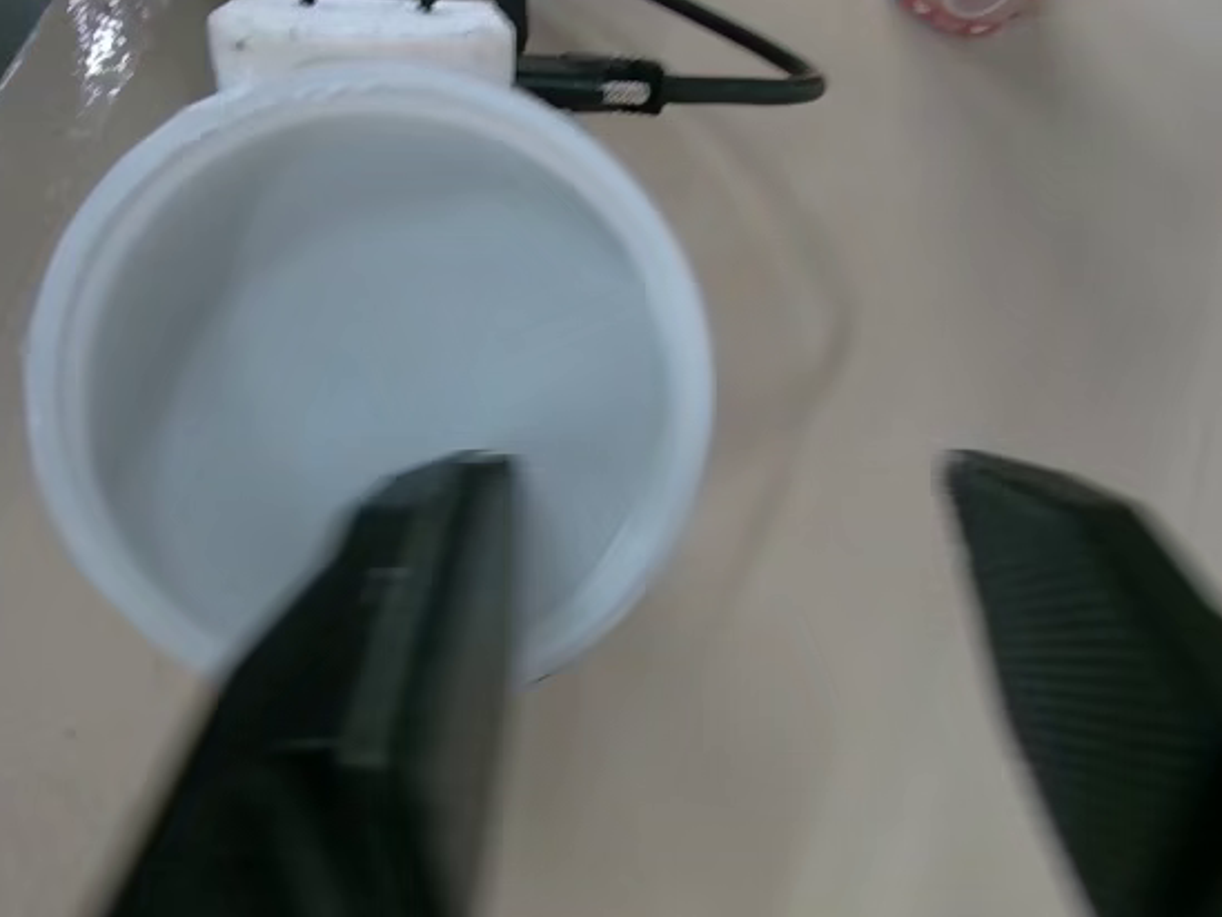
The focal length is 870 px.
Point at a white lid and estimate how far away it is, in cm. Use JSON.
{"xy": [370, 444], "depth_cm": 10.3}
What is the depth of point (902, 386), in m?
0.26
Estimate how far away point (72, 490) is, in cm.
8.4
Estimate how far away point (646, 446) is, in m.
0.10
